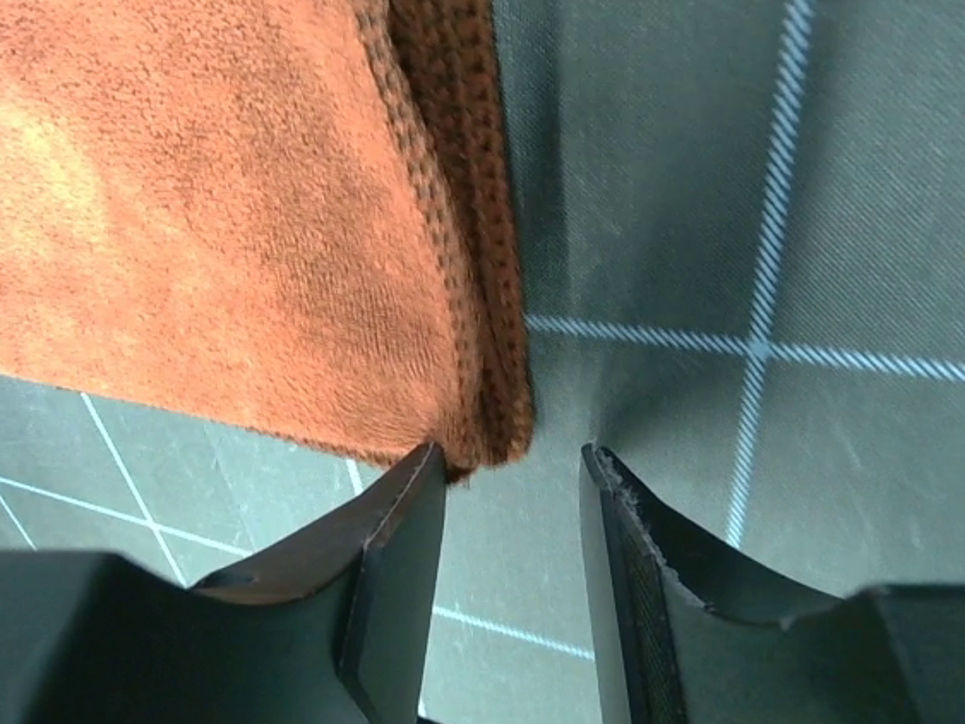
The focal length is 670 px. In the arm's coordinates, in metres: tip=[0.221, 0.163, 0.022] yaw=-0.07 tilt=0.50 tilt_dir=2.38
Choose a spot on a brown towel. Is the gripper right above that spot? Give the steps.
Brown towel: at (242, 218)
Spot straight below the gripper: (517, 450)
Error right in the picture ≈ -0.058 m
Error up in the picture ≈ 0.050 m
Picture right, in the arm's axes = (cos(yaw), sin(yaw)) = (cos(-0.07), sin(-0.07)) = (0.998, -0.070)
Picture up, in the arm's axes = (-sin(yaw), cos(yaw)) = (0.070, 0.998)
Move = error right · picture right + error up · picture up = -0.058 · (0.998, -0.070) + 0.050 · (0.070, 0.998) = (-0.054, 0.054) m
Goal = tip + move = (0.221, 0.163) + (-0.054, 0.054) = (0.167, 0.217) m
Length of the move = √((-0.054)² + 0.054²) = 0.076 m
Lined up (within 0.02 m)? 0.076 ≥ 0.02, so no
